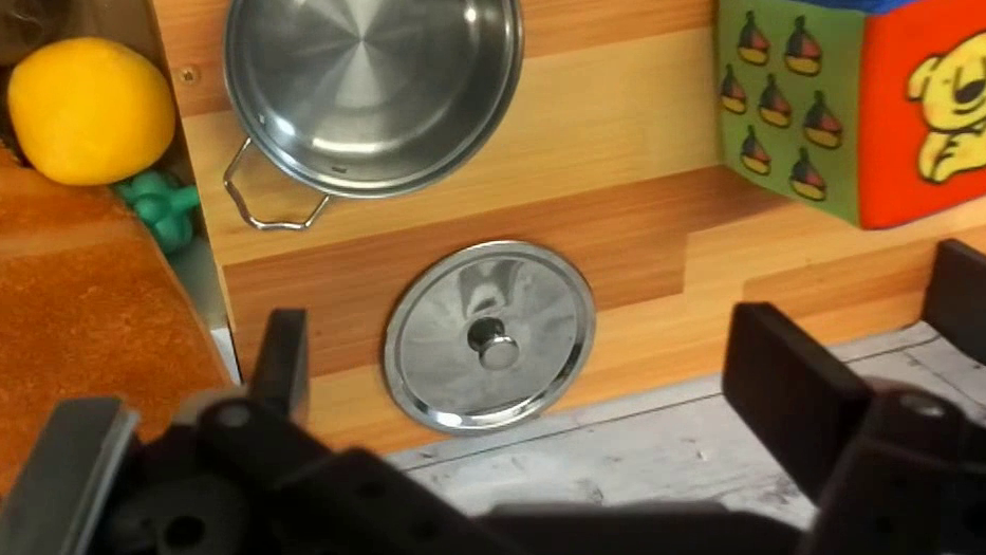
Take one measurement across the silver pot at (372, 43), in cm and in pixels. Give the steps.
Real size ≈ 10.0 cm
Opposite edges: (224, 48), (522, 54)
Size in pixels = √((522 − 224)² + (54 − 48)²) = 298 px
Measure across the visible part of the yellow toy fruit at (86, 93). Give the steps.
Real size ≈ 5.9 cm
Opposite edges: (69, 39), (116, 182)
Size in pixels = √((116 − 69)² + (182 − 39)²) = 151 px
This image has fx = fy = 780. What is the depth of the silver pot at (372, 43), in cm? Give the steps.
Depth = focal length × real size / size in pixels = 780 × 10.0 / 298 = 26.2 cm
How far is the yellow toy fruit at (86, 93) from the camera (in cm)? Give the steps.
Depth = focal length × real size / size in pixels = 780 × 5.9 / 151 = 30.5 cm
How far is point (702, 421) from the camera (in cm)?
38.3
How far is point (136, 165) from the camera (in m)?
0.324
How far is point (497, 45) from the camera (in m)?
0.266
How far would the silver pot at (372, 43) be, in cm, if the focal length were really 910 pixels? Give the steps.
Depth = focal length × real size / size in pixels = 910 × 10.0 / 298 = 30.5 cm
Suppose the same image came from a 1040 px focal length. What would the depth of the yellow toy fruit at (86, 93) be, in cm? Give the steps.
Depth = focal length × real size / size in pixels = 1040 × 5.9 / 151 = 40.6 cm
